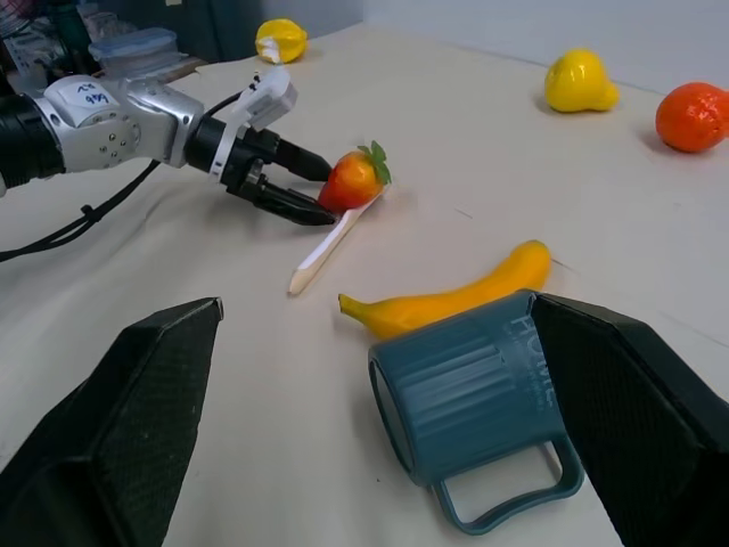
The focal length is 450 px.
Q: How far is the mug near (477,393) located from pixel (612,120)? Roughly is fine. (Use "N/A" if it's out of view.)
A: roughly 46 centimetres
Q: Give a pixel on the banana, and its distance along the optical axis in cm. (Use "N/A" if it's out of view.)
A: (451,299), 29 centimetres
